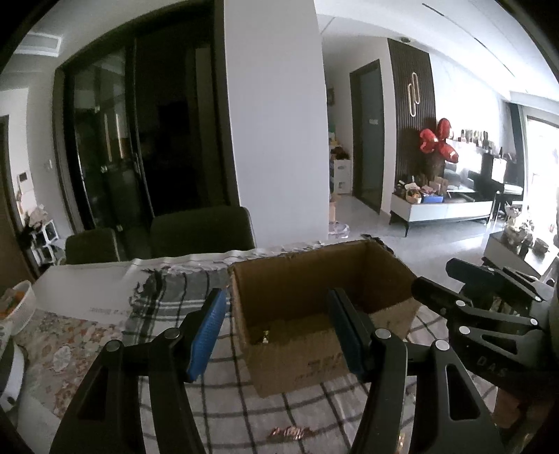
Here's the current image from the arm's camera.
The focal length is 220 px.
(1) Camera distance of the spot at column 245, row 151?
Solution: 47.9 inches
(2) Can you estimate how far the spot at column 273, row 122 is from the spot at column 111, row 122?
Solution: 48.1 inches
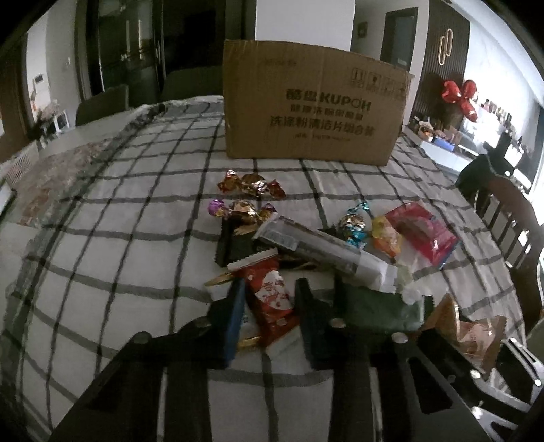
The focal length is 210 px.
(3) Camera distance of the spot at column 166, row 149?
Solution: 11.0 inches
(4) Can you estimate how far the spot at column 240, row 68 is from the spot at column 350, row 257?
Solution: 8.0 inches
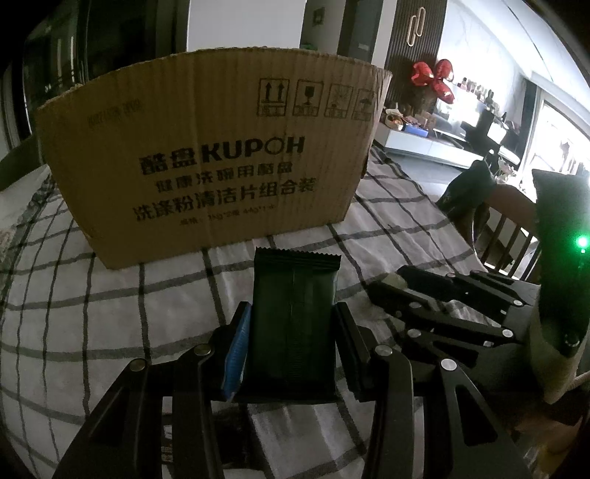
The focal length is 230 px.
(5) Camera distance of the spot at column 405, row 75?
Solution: 63.9 inches
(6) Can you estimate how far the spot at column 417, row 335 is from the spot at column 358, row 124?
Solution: 5.4 inches
